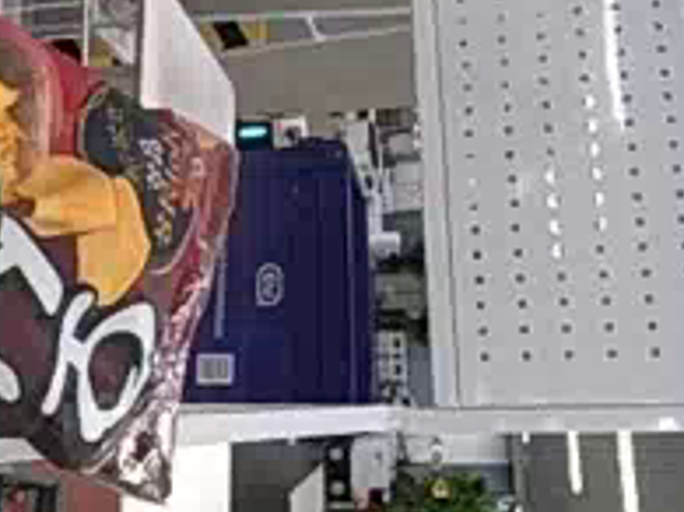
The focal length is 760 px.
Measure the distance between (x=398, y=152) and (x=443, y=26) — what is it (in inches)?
388.14

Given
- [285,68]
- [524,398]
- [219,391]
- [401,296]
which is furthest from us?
[401,296]

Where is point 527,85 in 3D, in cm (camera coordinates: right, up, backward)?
(12.1, 11.3, -51.3)

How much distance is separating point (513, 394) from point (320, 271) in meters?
0.871

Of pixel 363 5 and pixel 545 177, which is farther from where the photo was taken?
pixel 363 5

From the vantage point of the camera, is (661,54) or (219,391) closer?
(661,54)

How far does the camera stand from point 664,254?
49.2cm

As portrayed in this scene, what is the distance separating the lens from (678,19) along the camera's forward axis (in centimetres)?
51.1

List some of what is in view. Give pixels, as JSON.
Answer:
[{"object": "dark red snack bag", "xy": [103, 243]}]

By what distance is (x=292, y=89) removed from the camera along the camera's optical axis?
2.781 m

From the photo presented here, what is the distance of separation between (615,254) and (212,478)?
1225 mm

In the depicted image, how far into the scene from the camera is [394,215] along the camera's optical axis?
1145.6 cm

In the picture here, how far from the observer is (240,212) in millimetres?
1403

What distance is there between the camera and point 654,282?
1.610 ft

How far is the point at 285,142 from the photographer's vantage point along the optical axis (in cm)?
340.2

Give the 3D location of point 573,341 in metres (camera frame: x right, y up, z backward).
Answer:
(0.139, -0.052, -0.490)

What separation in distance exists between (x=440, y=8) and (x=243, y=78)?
228.1 cm

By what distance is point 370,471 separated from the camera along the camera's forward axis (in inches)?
344.33
